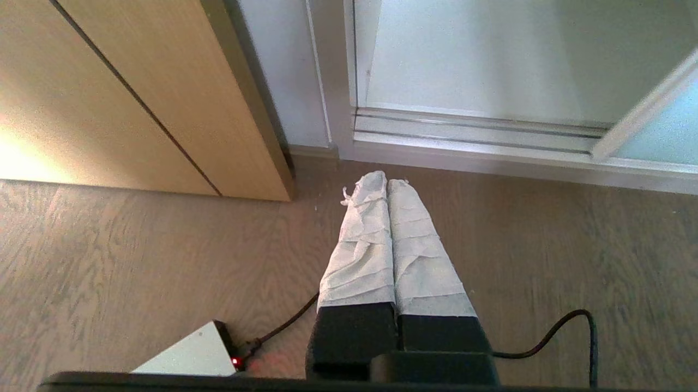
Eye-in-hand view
From where this photo was taken, how far away is the door track at (469, 130) in mm? 707
Depth estimate for the wooden floor at (137, 261), please. (Unit: mm) 714
Measure how much further back the surface at (256, 179) is relative to the wooden panel at (108, 98). (Unit: mm) 190
